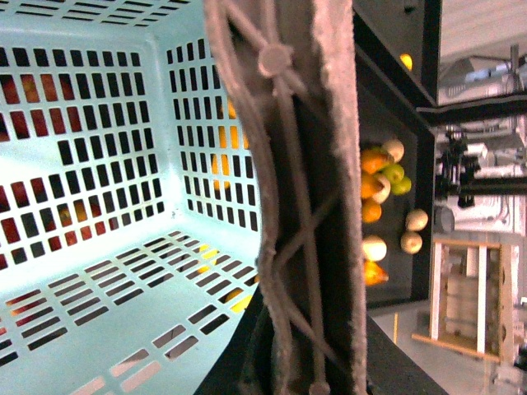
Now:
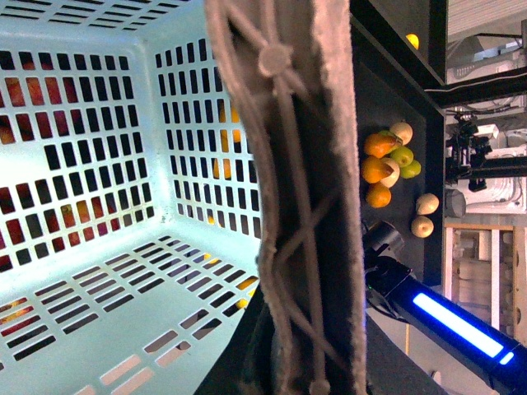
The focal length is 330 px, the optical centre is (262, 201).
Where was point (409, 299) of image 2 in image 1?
moved
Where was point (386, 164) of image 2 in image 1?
[378, 180]
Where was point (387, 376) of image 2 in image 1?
on the gripper
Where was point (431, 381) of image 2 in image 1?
on the gripper
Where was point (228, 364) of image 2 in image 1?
on the gripper
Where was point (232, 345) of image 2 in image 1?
on the gripper
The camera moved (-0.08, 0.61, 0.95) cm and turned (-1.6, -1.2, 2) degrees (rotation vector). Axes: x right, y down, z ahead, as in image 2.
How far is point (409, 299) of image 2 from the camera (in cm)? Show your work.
In image 1: it moved, so can't triangulate
Depth by eye ~ 43.4 cm
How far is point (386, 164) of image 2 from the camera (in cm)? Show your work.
In image 1: (378, 180)
Lens distortion: small
With the camera's turn undone = (378, 180) rotated by (1.6, 1.2, -2) degrees = (385, 166)
Disparity in y = 166 - 164 = 2 px, too small to triangulate
Depth by eye ~ 91.4 cm
